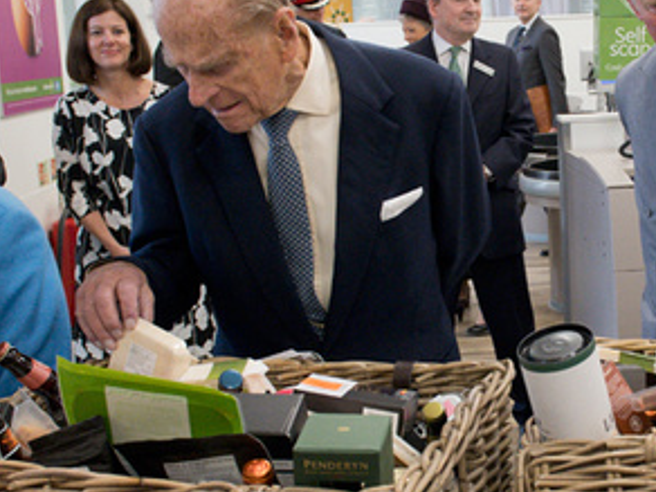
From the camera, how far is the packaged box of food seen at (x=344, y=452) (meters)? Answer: Around 1.281 m
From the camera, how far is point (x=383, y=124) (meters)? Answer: Around 2.214 m
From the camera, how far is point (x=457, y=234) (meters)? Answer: Around 2.369 m
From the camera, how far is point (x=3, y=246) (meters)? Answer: Around 1.994 m
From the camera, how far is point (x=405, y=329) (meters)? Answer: Around 2.245 m
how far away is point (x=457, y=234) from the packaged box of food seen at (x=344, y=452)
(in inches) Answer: Around 43.9 in
